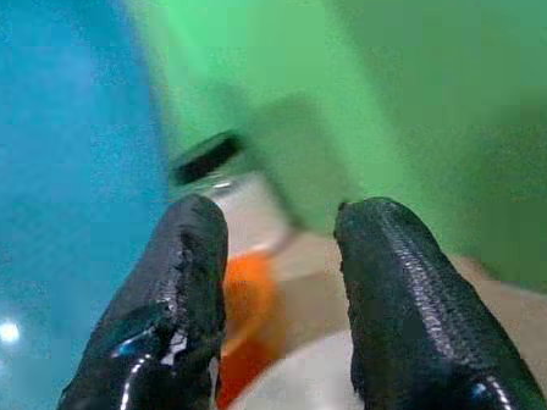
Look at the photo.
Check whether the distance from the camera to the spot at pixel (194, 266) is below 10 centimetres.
Yes

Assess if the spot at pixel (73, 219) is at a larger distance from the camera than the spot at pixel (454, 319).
Yes

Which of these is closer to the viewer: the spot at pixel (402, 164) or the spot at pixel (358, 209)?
The spot at pixel (358, 209) is closest.

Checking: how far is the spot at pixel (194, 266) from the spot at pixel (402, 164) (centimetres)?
~34.3 centimetres

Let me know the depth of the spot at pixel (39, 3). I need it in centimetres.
It's 16.3 centimetres away.

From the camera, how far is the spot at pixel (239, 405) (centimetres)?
I'd estimate 31.6 centimetres.

